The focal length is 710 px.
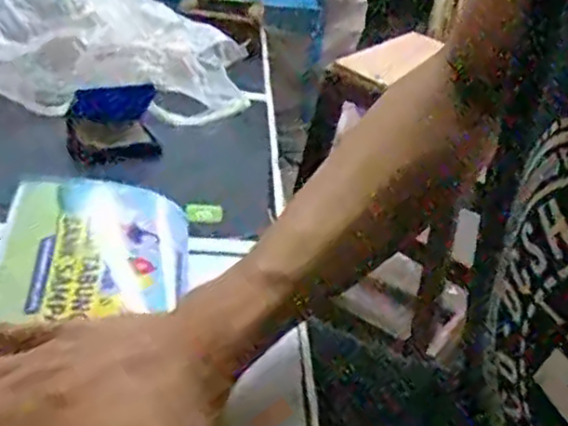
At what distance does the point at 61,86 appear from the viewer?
0.661m

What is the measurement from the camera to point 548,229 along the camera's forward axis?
0.267 m

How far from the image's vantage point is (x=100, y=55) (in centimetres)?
65.8

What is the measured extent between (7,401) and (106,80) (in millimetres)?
406

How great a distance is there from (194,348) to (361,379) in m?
0.081

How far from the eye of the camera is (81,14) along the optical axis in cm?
71.1

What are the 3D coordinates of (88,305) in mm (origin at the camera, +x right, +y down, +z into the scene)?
(-104, 49, 389)

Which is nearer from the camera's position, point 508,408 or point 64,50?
point 508,408

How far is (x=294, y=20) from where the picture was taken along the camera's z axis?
1.046 metres

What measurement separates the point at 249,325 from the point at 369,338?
5.9 cm

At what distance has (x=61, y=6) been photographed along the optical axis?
719 millimetres

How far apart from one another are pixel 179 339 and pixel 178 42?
1.414 feet

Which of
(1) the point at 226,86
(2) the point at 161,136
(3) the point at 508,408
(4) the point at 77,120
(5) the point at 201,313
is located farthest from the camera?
(1) the point at 226,86

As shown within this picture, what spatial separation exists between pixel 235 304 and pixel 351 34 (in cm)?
227.5

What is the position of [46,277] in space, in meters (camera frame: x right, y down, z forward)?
(-0.129, 0.035, 0.400)

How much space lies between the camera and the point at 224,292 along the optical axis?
35.4cm

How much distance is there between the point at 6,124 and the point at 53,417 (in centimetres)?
38.7

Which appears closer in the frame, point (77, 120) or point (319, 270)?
point (319, 270)

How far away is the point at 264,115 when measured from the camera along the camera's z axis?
27.95 inches

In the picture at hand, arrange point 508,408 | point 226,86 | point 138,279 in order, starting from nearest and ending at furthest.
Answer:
point 508,408
point 138,279
point 226,86

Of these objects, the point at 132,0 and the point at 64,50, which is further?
the point at 132,0

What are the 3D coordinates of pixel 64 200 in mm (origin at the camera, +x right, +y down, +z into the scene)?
(-134, -8, 447)

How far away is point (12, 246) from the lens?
41.2 cm
